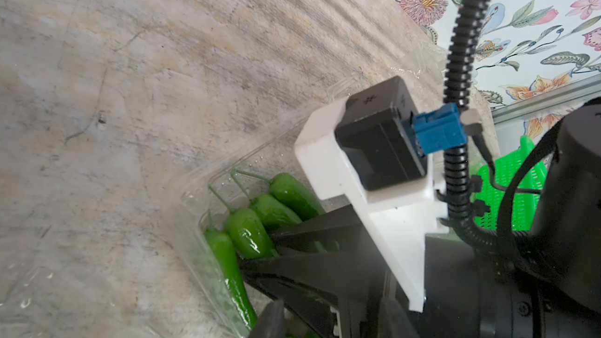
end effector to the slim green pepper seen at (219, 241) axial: 7.5 centimetres.
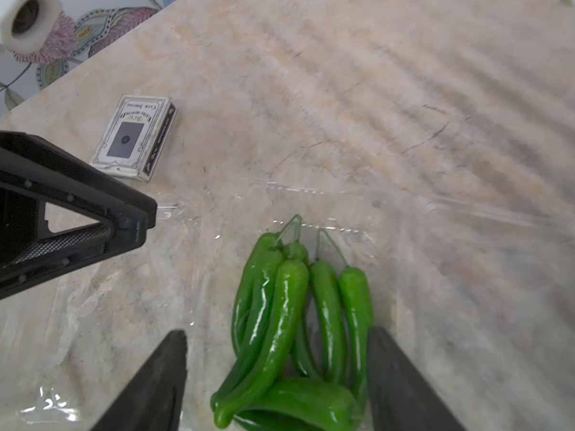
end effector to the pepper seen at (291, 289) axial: 9.1 centimetres.
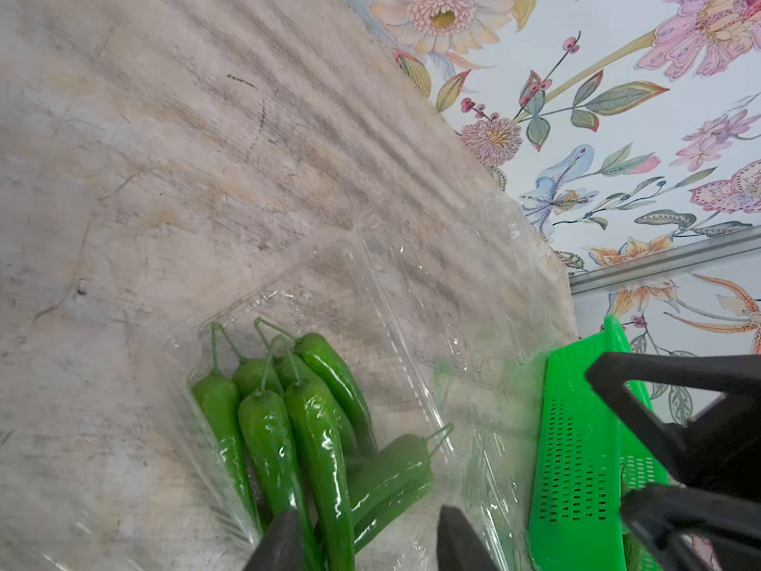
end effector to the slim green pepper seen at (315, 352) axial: 11.9 centimetres.
